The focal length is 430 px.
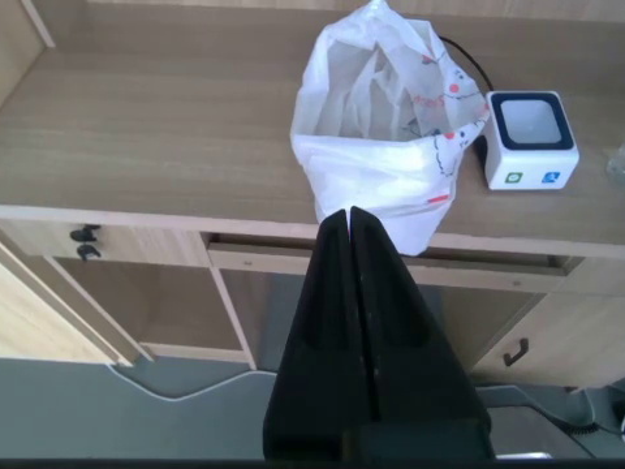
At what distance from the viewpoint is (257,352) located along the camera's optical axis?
0.976m

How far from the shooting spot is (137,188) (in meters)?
0.461

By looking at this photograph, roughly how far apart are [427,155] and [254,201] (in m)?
0.185

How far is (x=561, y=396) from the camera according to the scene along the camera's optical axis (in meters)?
0.944

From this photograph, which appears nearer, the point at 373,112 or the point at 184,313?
the point at 373,112

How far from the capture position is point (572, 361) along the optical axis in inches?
29.66

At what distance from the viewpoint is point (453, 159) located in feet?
1.270

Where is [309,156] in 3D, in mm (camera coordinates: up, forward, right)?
(74, 412, -4)

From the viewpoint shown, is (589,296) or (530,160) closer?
(530,160)

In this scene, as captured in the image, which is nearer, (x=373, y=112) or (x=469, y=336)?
(x=373, y=112)

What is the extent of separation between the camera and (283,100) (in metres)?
0.545

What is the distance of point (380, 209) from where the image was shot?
39.8 centimetres

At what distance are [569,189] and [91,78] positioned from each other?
0.610 metres

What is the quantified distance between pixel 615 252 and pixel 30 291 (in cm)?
76.1

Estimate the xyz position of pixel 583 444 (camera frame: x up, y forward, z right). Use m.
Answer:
(-0.442, 0.893, 0.570)

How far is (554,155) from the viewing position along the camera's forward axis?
1.407ft

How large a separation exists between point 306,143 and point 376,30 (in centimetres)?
19.3
